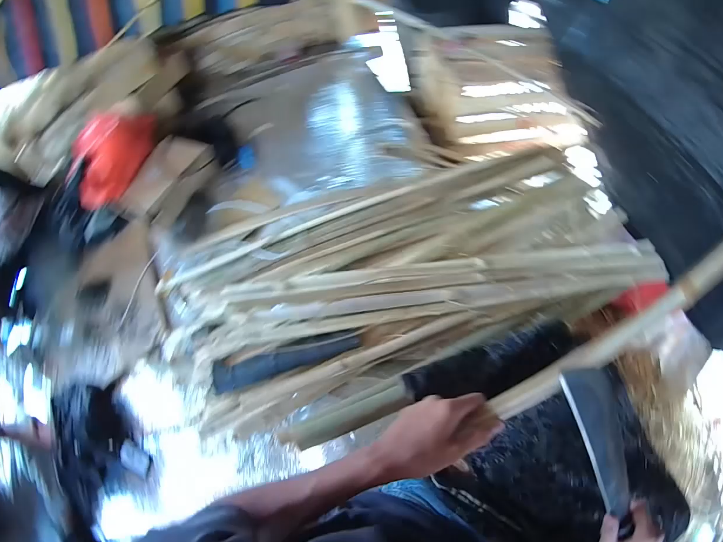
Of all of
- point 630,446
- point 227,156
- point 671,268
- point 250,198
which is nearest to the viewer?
point 630,446

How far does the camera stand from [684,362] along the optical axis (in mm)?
737

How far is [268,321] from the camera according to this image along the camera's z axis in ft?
2.240

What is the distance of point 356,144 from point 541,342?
685mm

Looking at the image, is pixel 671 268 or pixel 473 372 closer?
pixel 473 372

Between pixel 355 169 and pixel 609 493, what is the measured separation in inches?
33.13

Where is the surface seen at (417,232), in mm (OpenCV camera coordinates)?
(115, -80, 742)

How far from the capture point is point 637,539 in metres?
0.240

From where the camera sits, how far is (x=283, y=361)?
2.128ft

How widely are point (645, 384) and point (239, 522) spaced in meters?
1.185

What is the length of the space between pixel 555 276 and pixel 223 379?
69.8 cm

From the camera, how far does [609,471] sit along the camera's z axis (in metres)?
0.255

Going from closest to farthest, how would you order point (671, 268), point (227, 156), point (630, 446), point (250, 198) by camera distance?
point (630, 446) → point (671, 268) → point (250, 198) → point (227, 156)

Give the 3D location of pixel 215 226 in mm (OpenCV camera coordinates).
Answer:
(-383, -118, 882)

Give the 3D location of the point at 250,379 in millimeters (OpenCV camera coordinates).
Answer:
(-214, 196, 632)

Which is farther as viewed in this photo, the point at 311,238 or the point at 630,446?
the point at 311,238

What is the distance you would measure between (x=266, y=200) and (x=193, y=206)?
228 millimetres

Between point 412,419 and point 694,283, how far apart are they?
0.380m

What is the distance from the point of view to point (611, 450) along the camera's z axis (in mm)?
253

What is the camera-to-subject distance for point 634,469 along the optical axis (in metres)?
0.414

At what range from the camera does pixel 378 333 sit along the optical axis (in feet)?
2.149

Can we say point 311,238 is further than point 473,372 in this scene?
Yes

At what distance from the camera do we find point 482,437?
348mm
